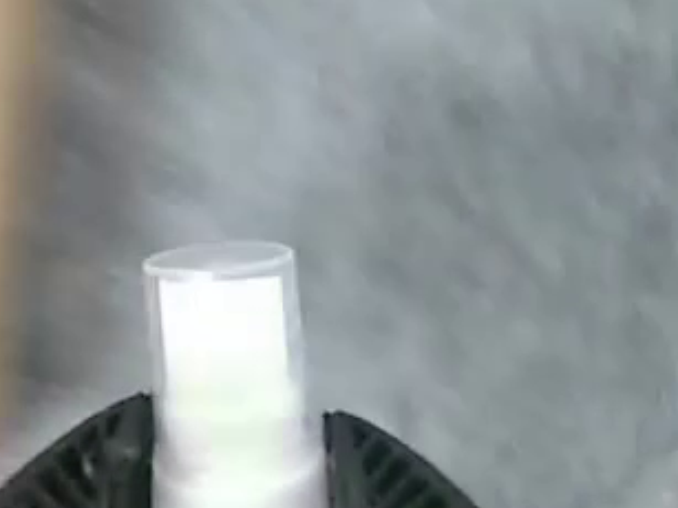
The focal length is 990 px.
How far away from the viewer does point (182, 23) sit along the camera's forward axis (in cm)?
18.3

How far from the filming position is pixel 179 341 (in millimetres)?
128

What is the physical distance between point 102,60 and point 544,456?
0.377 ft

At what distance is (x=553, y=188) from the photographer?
0.641 feet

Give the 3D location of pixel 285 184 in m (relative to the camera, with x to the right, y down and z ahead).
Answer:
(-0.010, -0.013, 0.188)

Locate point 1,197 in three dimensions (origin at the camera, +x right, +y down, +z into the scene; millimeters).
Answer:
(-62, -10, 181)

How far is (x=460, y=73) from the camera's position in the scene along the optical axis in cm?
19.1

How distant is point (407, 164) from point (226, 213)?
36 millimetres

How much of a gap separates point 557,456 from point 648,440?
0.019 meters

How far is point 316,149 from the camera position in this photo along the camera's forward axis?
188 mm

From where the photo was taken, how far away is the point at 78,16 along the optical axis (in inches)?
7.08

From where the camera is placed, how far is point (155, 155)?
18.4 centimetres

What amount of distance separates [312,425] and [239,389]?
0.013 m

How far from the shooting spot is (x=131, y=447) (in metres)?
0.121

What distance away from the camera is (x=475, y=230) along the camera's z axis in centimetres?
19.4

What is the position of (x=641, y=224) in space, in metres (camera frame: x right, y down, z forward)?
(0.059, -0.006, 0.198)

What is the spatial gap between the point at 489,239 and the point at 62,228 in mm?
81

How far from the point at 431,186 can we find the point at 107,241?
0.063 metres
